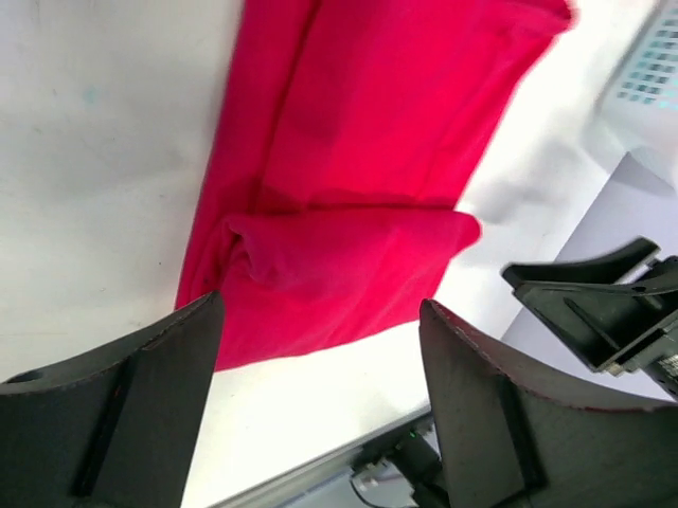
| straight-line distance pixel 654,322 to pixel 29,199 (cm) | 36.9 |
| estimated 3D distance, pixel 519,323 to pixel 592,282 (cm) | 50.7 |
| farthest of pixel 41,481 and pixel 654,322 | pixel 654,322 |
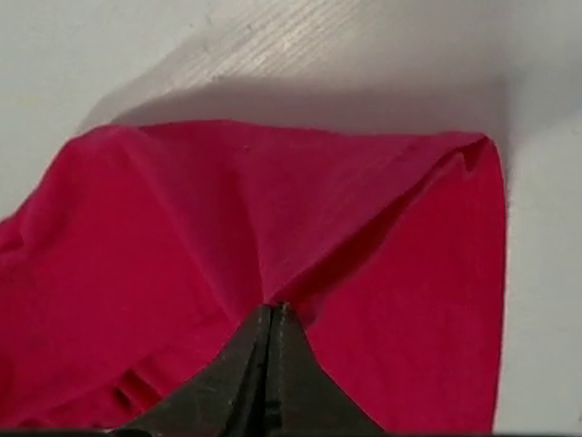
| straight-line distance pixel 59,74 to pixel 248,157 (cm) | 13.0 |
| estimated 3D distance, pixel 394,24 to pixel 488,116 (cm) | 6.1 |
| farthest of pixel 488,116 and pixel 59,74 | pixel 59,74 |
